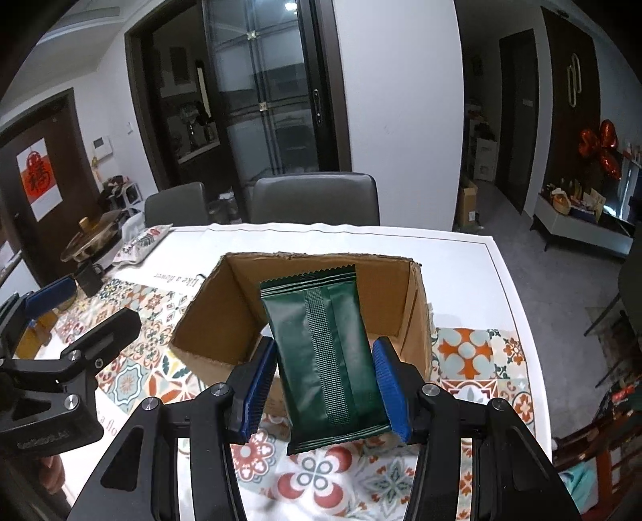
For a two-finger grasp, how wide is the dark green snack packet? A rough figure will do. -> 4 cm.
